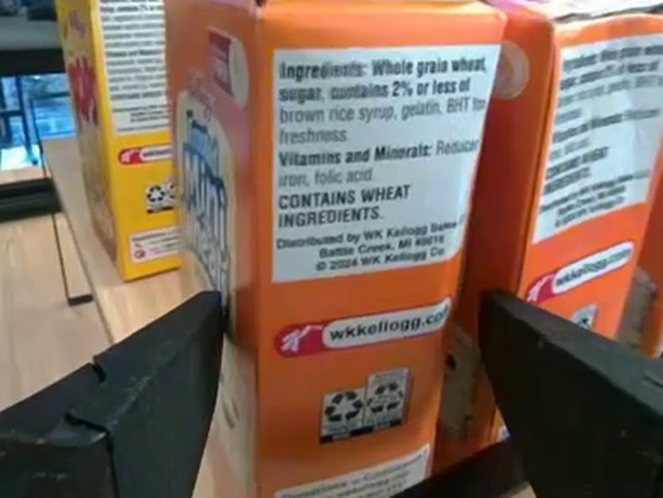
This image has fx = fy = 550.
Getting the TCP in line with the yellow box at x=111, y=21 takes 7.7 centimeters left and 5.2 centimeters up.
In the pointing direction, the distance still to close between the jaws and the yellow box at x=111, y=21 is 10.6 centimeters.
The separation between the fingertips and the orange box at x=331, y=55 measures 5.3 centimeters.
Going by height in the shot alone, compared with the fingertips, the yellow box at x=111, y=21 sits higher.
